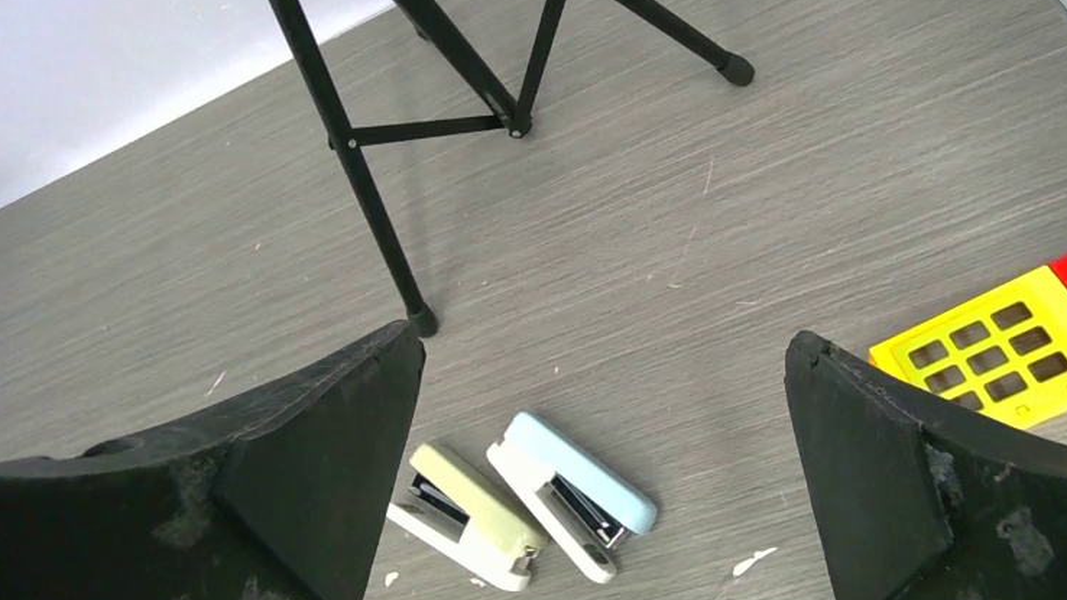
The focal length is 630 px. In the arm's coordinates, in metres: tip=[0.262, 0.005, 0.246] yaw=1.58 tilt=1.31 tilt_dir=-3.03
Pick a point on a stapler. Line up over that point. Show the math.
Stapler: pixel (580, 499)
Going straight down, the gripper lands at: (754, 454)
Gap right in the picture ≈ -0.096 m
Gap up in the picture ≈ -0.023 m
Picture right, in the arm's axes = (cos(yaw), sin(yaw)) = (cos(1.58), sin(1.58)) = (-0.009, 1.000)
Picture up, in the arm's axes = (-sin(yaw), cos(yaw)) = (-1.000, -0.009)
Move = gap right × picture right + gap up × picture up = -0.096 × (-0.009, 1.000) + (-0.023) × (-1.000, -0.009) = (0.024, -0.096) m
New position = tip + move = (0.262, 0.005) + (0.024, -0.096) = (0.286, -0.091) m
Length of the move = √(0.024² + (-0.096)²) = 0.099 m
Lined up to begin with (within 0.02 m)? 0.099 ≥ 0.02, so no
